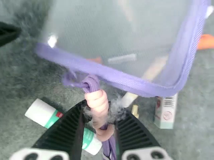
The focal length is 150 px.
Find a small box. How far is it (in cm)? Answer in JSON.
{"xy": [165, 111], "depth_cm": 16.8}
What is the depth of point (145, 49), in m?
0.17
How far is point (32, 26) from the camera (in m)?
0.15
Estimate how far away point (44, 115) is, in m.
0.14
